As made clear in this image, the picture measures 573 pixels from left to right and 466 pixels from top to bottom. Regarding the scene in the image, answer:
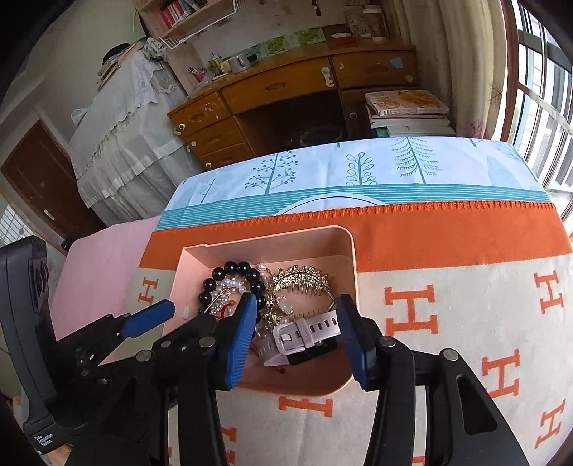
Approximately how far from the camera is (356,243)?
212mm

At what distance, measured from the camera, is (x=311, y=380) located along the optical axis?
157 millimetres

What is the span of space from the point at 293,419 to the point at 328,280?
0.132 m

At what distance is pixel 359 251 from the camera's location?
20.7 centimetres

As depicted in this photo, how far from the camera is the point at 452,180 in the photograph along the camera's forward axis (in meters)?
0.213

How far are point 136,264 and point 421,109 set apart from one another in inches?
38.65

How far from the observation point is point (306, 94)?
0.752 m

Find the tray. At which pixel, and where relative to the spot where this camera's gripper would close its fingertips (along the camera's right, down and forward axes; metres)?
(265, 240), offset (-0.029, -0.042, 0.068)

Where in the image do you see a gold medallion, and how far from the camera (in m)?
[283,304], 0.195 m

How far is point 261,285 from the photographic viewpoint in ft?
0.666

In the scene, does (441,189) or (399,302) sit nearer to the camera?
(399,302)

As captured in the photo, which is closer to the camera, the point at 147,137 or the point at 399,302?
the point at 399,302

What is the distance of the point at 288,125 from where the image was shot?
1110mm

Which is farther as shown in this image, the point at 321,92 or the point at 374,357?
the point at 321,92

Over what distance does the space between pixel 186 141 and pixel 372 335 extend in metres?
1.393

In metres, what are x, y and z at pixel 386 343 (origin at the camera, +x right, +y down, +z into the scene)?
(0.035, 0.038, 0.075)

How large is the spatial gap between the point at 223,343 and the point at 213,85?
1.157 m

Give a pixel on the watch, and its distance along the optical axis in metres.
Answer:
(304, 333), 0.129 metres

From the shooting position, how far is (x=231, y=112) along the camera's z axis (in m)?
0.856

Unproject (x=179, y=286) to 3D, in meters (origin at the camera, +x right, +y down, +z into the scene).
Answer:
(-0.122, 0.042, 0.203)
